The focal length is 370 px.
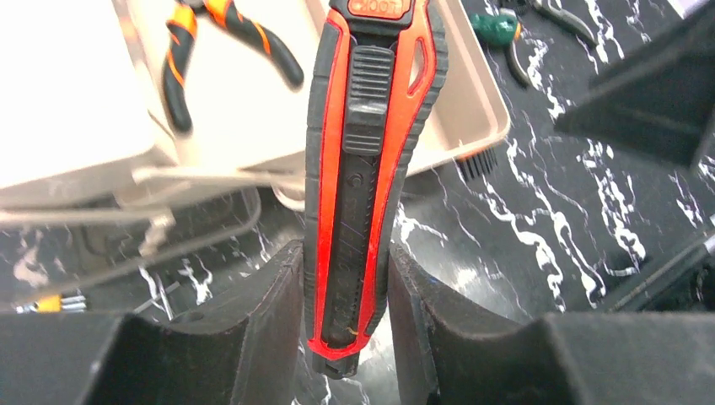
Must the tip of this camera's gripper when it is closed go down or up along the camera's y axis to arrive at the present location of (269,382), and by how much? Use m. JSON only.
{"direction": "down", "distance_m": 0.023}

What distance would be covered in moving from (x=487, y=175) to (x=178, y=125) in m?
0.330

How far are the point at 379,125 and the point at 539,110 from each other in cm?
41.9

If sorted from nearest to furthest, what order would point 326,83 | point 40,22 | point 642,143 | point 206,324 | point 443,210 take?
1. point 206,324
2. point 326,83
3. point 40,22
4. point 642,143
5. point 443,210

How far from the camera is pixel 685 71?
0.179 metres

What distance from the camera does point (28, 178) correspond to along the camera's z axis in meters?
0.152

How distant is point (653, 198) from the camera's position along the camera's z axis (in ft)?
1.463

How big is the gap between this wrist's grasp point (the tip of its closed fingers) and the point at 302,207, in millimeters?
142

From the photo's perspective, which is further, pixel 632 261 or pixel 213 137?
pixel 632 261

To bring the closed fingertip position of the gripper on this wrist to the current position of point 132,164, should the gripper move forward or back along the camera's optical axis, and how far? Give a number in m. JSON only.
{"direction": "forward", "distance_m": 0.019}

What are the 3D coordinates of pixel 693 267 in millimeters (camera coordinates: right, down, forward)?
(410, 73, 431)

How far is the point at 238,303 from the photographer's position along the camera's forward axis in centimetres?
8.3

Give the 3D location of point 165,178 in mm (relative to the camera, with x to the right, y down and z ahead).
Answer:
(-94, -14, 184)

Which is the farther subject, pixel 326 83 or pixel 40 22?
pixel 40 22

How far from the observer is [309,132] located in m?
0.111

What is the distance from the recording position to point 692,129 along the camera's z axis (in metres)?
0.188

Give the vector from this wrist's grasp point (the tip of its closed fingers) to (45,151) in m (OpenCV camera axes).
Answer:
(-0.129, -0.041, 0.006)

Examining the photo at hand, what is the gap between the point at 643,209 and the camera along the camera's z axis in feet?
1.450

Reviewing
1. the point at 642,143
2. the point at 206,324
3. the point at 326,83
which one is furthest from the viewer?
the point at 642,143

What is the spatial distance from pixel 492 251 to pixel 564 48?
0.288 m

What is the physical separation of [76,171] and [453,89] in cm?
33.1

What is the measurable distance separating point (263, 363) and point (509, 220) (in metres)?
0.398

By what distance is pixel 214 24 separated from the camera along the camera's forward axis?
0.280 metres

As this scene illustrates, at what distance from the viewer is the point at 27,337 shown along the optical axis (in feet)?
0.104

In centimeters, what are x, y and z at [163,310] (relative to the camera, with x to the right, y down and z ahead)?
(-18.7, 10.4, 36.2)

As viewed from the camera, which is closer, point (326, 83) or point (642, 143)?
point (326, 83)

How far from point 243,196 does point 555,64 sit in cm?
42.1
